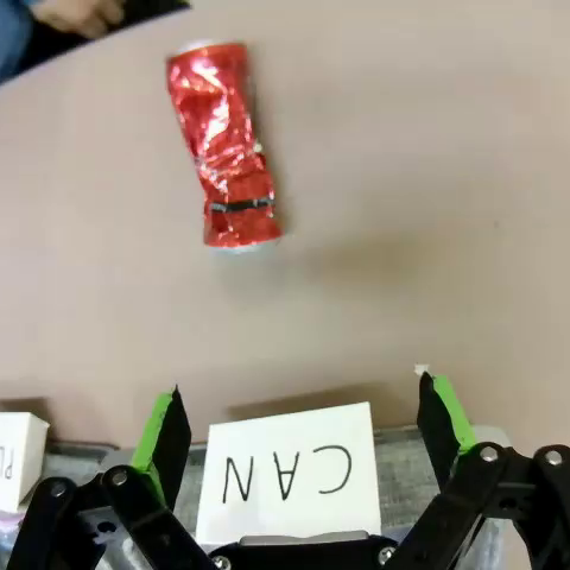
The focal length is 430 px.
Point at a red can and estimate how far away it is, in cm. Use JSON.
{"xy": [227, 143], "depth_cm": 23.5}
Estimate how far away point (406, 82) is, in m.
0.25
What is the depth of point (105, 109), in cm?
27.8
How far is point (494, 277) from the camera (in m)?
0.28
